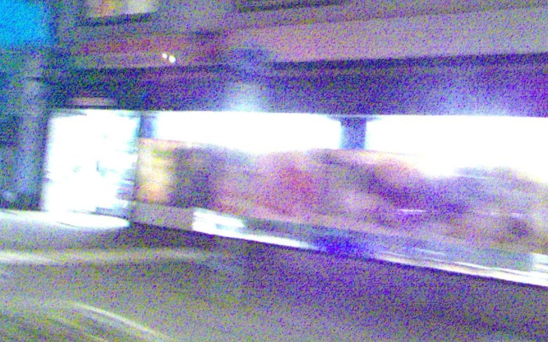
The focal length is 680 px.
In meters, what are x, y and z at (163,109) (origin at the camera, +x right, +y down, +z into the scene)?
(-2.09, -1.15, 14.26)

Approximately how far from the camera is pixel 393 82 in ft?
34.3

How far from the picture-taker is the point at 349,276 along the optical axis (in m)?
10.8

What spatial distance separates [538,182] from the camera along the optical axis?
28.7 ft

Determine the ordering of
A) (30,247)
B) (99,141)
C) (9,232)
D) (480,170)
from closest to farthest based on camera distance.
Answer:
(480,170)
(30,247)
(9,232)
(99,141)

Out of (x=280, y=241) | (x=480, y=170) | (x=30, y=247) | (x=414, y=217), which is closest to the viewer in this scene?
(x=480, y=170)

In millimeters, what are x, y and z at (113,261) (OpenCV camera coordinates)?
(-2273, 1298, 10683)

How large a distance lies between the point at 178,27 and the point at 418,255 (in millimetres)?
7507

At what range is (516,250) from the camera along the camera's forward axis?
893 cm

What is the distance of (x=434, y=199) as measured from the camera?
9850mm

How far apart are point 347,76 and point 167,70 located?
209 inches

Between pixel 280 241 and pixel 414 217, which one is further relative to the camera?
pixel 280 241

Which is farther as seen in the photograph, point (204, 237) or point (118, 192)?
point (118, 192)

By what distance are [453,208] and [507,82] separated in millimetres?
1912

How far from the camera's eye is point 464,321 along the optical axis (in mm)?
8634

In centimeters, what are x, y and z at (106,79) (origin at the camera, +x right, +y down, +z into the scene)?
(-330, -179, 1507)

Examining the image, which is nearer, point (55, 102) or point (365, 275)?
point (365, 275)

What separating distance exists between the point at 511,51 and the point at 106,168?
10.9 m

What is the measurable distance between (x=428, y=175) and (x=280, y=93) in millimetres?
3393

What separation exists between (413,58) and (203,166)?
5027 mm

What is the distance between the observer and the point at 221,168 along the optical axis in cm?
1303

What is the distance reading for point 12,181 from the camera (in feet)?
61.2

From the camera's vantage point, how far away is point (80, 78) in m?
15.7
